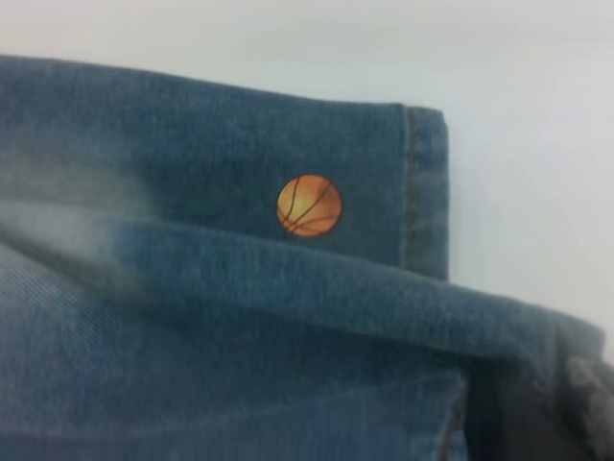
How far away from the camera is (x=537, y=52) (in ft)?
0.95

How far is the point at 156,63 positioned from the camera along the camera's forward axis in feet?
1.01

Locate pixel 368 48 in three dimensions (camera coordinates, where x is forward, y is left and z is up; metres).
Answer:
(0.300, -0.034, 0.096)

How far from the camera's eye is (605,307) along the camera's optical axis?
0.793 ft

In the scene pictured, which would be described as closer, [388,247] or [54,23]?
[388,247]

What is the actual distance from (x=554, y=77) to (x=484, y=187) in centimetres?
6.9

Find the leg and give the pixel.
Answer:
[240, 366]

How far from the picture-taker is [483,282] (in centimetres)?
25.5

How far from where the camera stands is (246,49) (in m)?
0.30

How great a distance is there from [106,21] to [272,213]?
0.15 metres

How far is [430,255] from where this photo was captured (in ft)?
0.85

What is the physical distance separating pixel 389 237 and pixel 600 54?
0.469 ft

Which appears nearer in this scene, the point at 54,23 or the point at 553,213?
the point at 553,213

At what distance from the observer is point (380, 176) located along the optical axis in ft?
0.88

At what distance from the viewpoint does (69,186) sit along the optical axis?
277mm

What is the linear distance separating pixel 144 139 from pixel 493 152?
16.5 cm

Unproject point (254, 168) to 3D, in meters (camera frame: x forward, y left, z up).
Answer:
(0.274, 0.022, 0.032)
